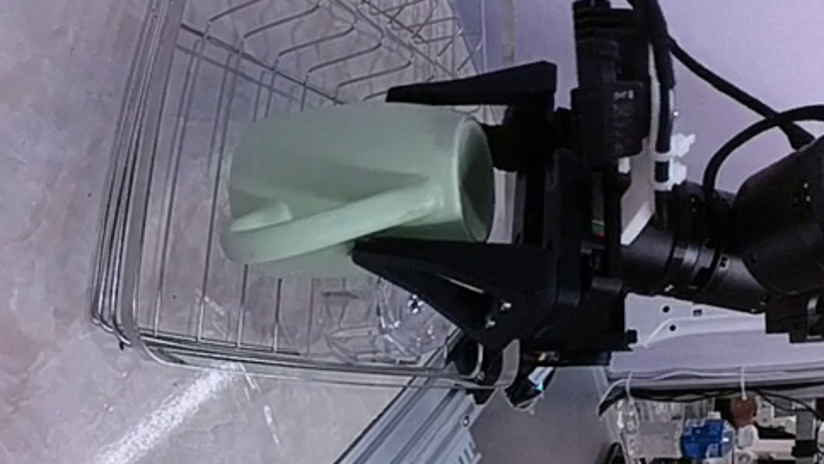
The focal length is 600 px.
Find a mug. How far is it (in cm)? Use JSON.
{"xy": [324, 178], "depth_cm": 24.3}
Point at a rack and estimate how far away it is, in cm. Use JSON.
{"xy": [287, 9], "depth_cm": 46.7}
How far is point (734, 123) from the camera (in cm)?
57.6
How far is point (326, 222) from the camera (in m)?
0.23
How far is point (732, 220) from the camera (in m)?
0.23
